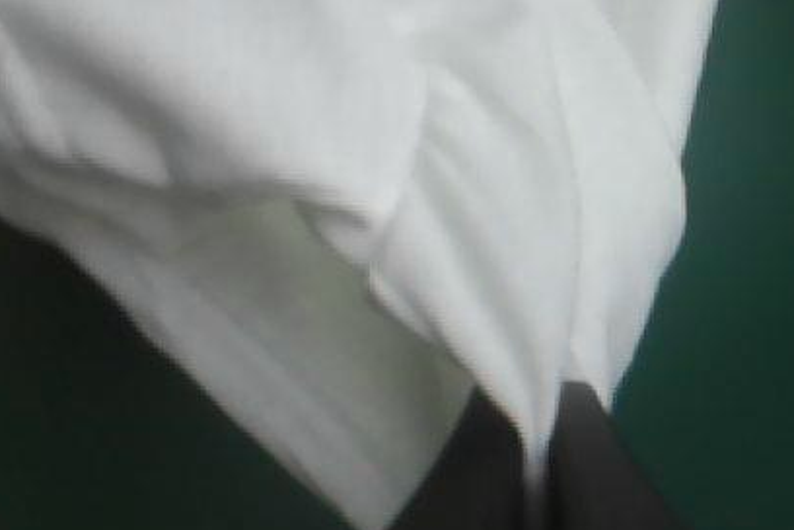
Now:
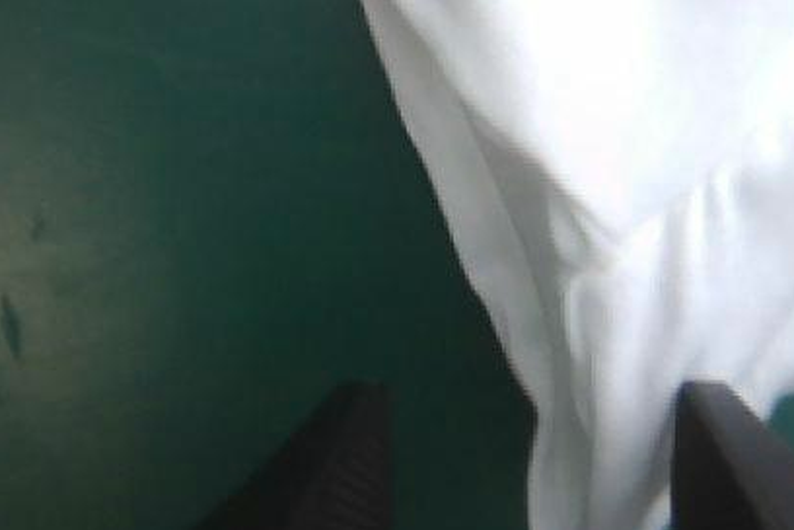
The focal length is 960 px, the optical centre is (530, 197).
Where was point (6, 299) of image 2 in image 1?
out of view
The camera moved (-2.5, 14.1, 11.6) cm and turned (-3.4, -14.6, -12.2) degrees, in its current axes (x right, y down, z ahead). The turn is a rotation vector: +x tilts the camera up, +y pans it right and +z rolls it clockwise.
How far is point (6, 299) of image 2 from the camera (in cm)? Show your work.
In image 1: out of view, so can't triangulate
Depth by eye ≈ 14.4 cm
